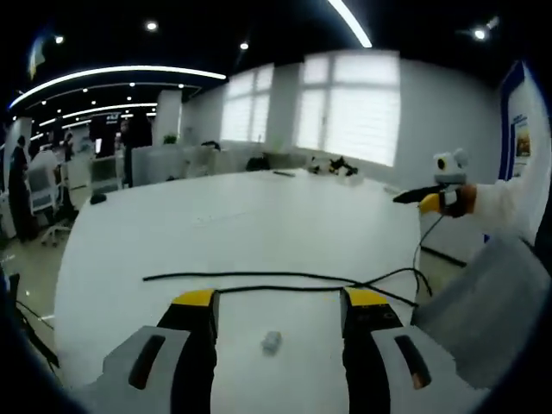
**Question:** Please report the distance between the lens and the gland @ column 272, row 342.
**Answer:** 21.0 centimeters

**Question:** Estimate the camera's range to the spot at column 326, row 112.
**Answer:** 236.9 centimeters

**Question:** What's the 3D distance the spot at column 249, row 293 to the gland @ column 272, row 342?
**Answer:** 10.8 centimeters

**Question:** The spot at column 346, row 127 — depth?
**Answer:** 225.4 centimeters

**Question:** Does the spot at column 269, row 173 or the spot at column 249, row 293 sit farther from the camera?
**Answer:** the spot at column 269, row 173

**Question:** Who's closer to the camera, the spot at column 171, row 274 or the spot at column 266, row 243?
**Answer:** the spot at column 171, row 274

